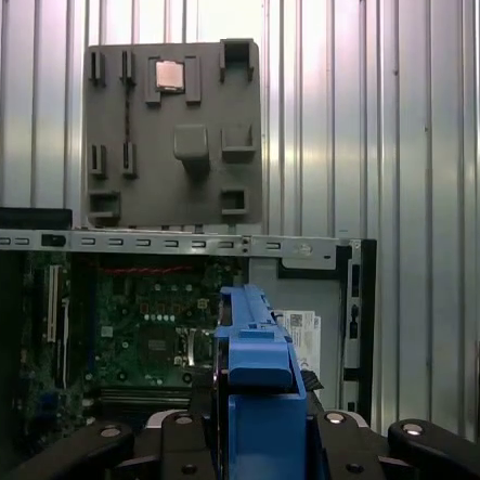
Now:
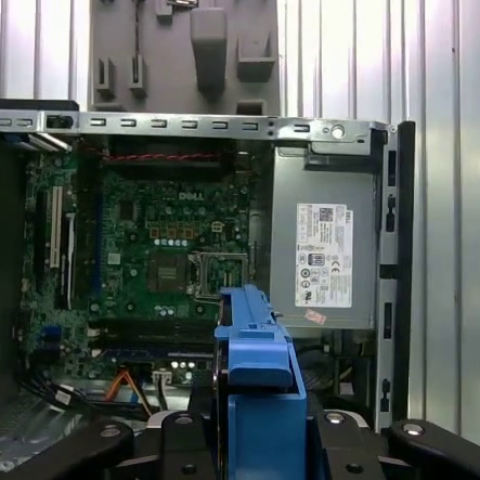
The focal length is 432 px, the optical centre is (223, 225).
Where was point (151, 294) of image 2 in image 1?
[141, 364]
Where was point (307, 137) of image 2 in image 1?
[278, 253]
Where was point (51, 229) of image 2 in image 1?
[48, 305]
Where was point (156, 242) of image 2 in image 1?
[146, 317]
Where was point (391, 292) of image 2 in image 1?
[354, 391]
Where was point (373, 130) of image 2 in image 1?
[338, 247]
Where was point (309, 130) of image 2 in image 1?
[279, 247]
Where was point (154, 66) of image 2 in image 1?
[144, 148]
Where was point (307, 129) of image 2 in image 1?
[278, 246]
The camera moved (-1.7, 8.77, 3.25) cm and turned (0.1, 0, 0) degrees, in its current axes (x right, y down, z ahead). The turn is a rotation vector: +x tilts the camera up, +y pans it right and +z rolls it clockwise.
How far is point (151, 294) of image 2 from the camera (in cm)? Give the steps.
In image 1: (141, 364)
Lens distortion: small
Without the rotation = (141, 364) rotated by (-0.1, 0, 0) degrees = (141, 365)
Disparity in y = 365 - 294 = 71 px
Pixels from centre = 365 - 225 = 140 px
Depth = (focal length · move down - pixels from centre · move ahead) / disparity = (432 · 8.77 - 140 · 3.25) / 71 = (3788.64 - 455) / 71 = 3333.64 / 71 = 47.0 cm
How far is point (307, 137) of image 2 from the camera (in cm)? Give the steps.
In image 1: (278, 253)
Lens distortion: small
Without the rotation = (278, 253) rotated by (-0.1, 0, 0) degrees = (278, 254)
Disparity in y = 254 - 137 = 117 px
Pixels from centre = 254 - 225 = 29 px
Depth = (focal length · move down - pixels from centre · move ahead) / disparity = (432 · 8.77 - 29 · 3.25) / 117 = (3788.64 - 94.25) / 117 = 3694.39 / 117 = 31.6 cm
